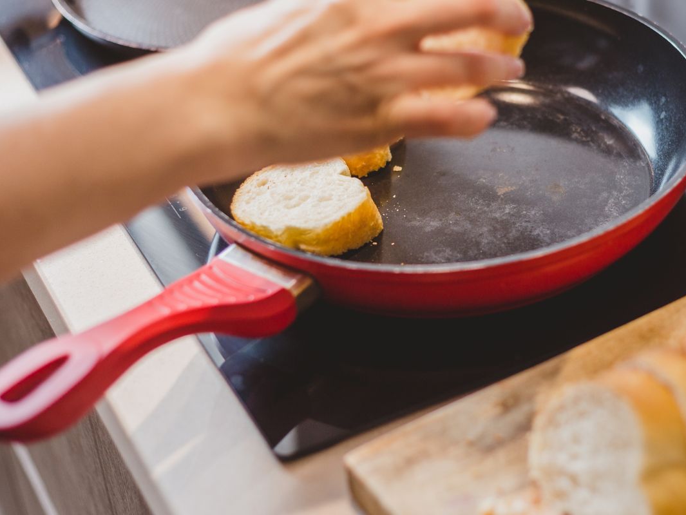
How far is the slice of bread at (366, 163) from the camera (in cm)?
80.5
